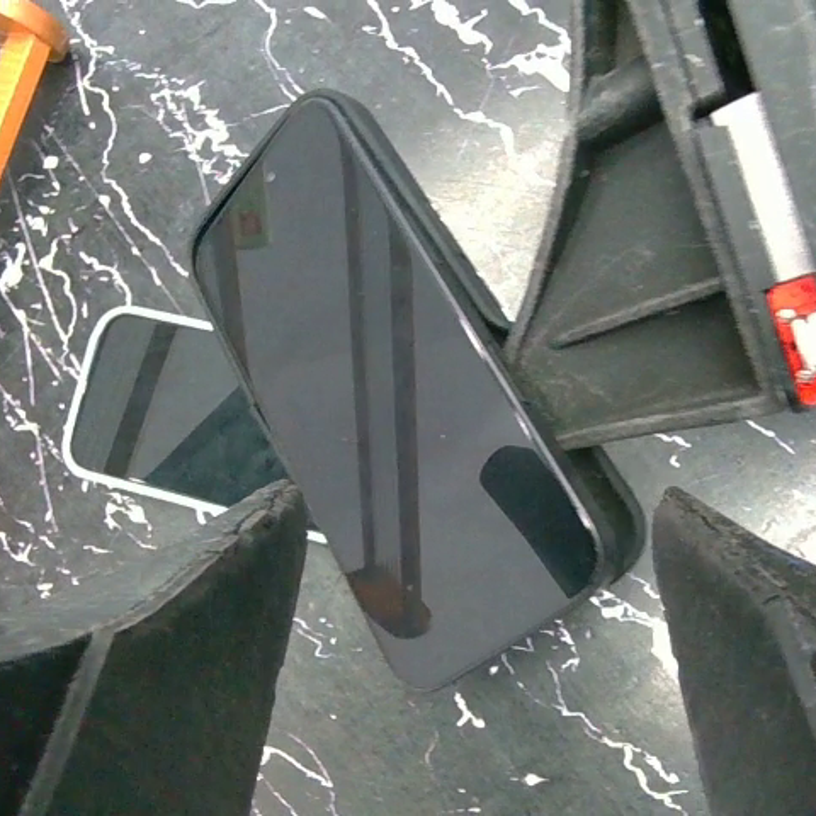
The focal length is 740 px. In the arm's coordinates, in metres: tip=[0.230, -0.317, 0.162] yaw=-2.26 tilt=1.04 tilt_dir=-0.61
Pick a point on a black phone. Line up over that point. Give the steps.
Black phone: pixel (478, 522)
Spot straight below the gripper: (488, 505)
Error right in the picture ≈ -0.003 m
Error up in the picture ≈ -0.004 m
Picture right, in the arm's axes = (cos(yaw), sin(yaw)) = (cos(-2.26), sin(-2.26)) = (-0.636, -0.772)
Picture up, in the arm's axes = (-sin(yaw), cos(yaw)) = (0.772, -0.636)
Move = error right · picture right + error up · picture up = -0.003 · (-0.636, -0.772) + (-0.004) · (0.772, -0.636) = (-0.001, 0.005) m
New position = tip + move = (0.230, -0.317) + (-0.001, 0.005) = (0.229, -0.312) m
Distance to move = √((-0.001)² + 0.005²) = 0.005 m
Lined up before the move (within 0.02 m)? 0.005 < 0.02, so yes
